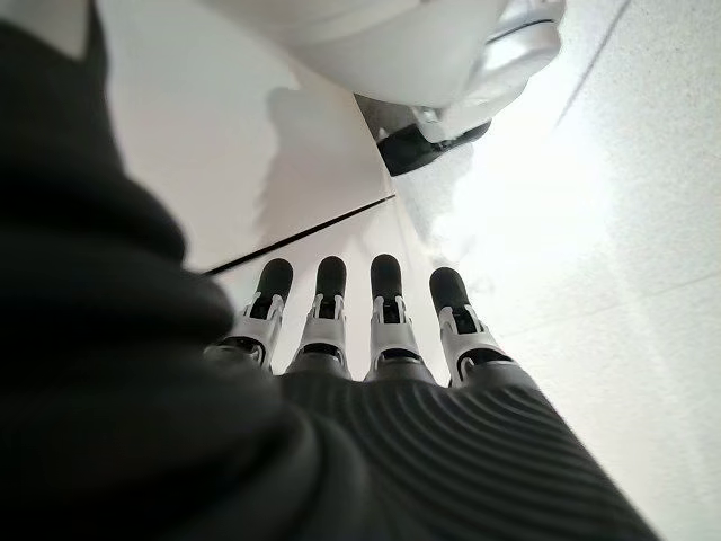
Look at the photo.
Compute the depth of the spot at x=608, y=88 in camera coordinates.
461 mm
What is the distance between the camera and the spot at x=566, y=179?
508 mm
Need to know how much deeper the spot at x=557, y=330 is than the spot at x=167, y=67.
404 mm
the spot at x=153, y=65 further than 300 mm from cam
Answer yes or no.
No
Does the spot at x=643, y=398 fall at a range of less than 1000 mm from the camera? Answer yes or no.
Yes
